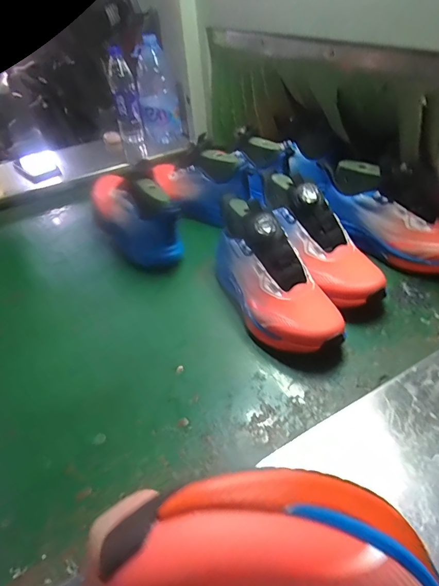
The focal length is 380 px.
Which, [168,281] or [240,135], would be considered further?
[240,135]

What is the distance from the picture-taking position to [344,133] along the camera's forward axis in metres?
0.707

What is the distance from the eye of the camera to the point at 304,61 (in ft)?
2.192

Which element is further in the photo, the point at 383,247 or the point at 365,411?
the point at 383,247

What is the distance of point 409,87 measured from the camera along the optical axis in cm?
52.2

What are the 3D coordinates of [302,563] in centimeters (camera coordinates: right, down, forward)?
(2.9, 9.4, 13.2)

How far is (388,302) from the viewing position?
0.557 meters

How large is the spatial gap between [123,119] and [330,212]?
77.6 centimetres

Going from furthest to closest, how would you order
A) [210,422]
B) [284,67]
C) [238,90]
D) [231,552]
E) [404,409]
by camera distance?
[238,90] > [284,67] > [210,422] > [404,409] > [231,552]

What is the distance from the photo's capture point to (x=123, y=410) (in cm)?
45.1

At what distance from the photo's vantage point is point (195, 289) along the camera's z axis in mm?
636

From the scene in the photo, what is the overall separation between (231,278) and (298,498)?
445 millimetres

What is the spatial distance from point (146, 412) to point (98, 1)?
4.667 feet

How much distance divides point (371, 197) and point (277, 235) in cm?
21.6

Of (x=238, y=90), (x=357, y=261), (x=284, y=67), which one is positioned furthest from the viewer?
(x=238, y=90)

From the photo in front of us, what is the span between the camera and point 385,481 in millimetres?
338

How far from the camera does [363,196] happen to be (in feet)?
2.034

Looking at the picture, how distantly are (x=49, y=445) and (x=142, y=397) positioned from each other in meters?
0.114

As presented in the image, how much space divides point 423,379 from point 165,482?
0.984ft

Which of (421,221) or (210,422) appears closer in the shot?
(210,422)

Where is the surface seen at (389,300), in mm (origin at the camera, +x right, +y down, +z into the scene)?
(251, 11, 558)

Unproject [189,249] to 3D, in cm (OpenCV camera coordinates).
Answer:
(-5.7, -8.4, 72.5)

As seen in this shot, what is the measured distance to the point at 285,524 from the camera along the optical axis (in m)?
0.138
